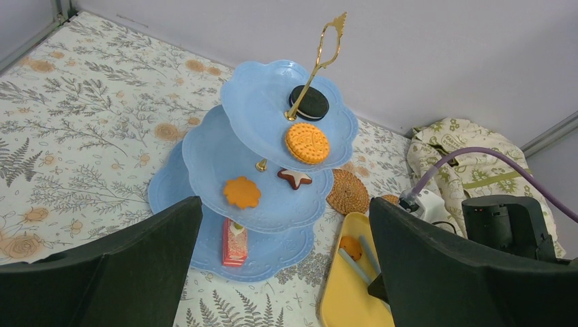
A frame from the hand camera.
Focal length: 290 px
**Question:** Turned upside down, would this picture show the pink rectangular pastry at pixel (235, 251) on the gripper's right?
A: yes B: no
**Answer:** A

**Question:** If the camera image were mistakenly flipped horizontally, would the orange flower-shaped biscuit at pixel (241, 192) appear to the right or left of the gripper?
A: left B: right
**Answer:** B

**Question:** Cropping away the upper part of the picture bit by bit, which of the orange flower-shaped biscuit at pixel (241, 192) or the round orange biscuit at pixel (306, 139) is the last to remain?
A: the round orange biscuit B: the orange flower-shaped biscuit
**Answer:** B

